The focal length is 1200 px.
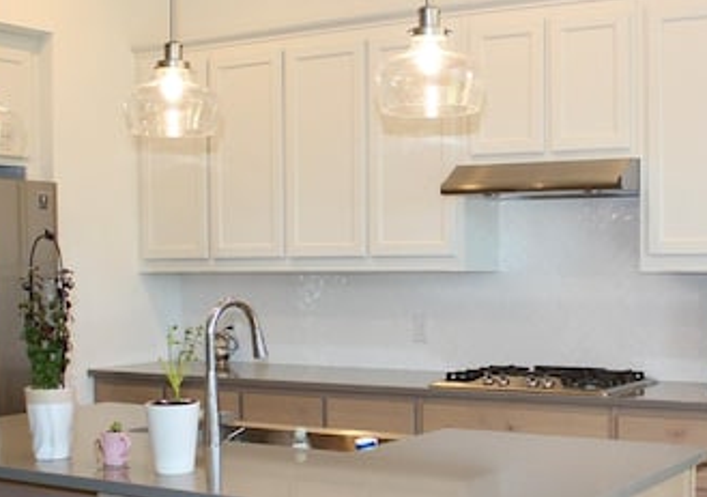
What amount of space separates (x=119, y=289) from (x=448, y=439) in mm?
3032

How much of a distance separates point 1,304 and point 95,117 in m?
1.12

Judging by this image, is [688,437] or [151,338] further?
[151,338]

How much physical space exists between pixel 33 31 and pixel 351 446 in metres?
2.40

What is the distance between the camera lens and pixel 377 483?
261 centimetres

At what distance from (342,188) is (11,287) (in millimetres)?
1453

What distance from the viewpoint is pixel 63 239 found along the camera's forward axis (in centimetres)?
560

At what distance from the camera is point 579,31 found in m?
4.59

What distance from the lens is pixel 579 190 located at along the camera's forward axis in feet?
14.6

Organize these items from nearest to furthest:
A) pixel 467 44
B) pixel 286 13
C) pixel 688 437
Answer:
1. pixel 688 437
2. pixel 467 44
3. pixel 286 13

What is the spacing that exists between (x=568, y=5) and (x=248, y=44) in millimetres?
1608

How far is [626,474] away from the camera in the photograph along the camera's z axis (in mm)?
2672

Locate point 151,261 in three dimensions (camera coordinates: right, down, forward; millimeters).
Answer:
(-982, 67, 5972)

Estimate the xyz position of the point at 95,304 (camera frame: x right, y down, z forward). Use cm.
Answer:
(-121, 27, 579)

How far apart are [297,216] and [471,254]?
86 cm

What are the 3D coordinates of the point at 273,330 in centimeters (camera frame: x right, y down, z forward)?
(-39, 41, 596)

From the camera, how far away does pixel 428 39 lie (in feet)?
9.31

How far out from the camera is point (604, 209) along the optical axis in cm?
491

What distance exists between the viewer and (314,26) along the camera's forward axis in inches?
210

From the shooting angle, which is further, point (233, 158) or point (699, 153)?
point (233, 158)

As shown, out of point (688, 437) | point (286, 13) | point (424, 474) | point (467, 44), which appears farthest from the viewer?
point (286, 13)

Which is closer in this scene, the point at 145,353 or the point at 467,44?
the point at 467,44

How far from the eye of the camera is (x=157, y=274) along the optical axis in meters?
6.13
